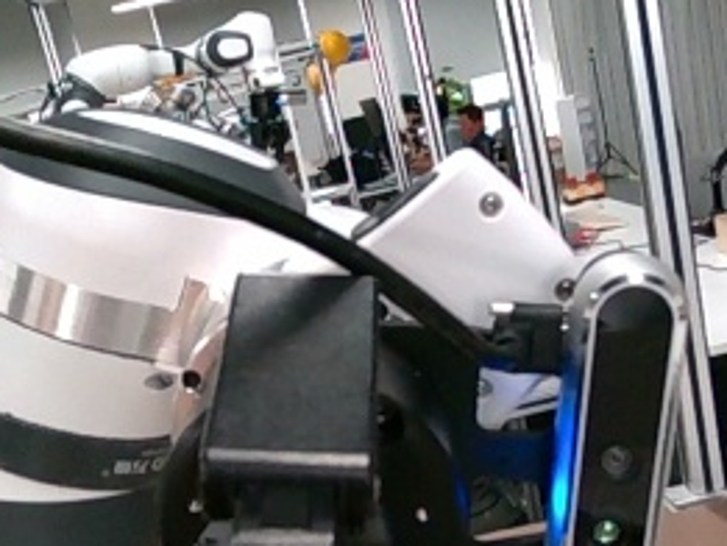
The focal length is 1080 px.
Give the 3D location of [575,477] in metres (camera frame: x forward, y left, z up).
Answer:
(0.249, -0.050, -0.048)

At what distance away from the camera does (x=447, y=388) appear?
0.264 m

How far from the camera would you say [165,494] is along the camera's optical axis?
259 millimetres

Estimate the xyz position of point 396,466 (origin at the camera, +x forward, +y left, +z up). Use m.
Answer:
(0.252, -0.008, -0.046)

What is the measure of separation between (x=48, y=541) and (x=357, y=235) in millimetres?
129

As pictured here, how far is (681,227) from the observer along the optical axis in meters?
1.290

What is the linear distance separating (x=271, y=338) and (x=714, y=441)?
123.0cm

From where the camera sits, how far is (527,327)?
0.264m

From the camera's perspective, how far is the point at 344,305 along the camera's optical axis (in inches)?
8.14

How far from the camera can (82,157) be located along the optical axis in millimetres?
223

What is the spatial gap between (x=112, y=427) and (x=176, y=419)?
0.059 feet

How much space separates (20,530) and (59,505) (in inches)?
0.66

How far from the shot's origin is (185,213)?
0.919ft

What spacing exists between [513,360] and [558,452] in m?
0.025

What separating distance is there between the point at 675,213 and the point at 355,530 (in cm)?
117.6

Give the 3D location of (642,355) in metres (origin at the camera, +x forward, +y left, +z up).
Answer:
(0.248, -0.064, -0.019)

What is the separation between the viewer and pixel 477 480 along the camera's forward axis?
28.0 cm

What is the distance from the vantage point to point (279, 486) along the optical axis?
0.170m
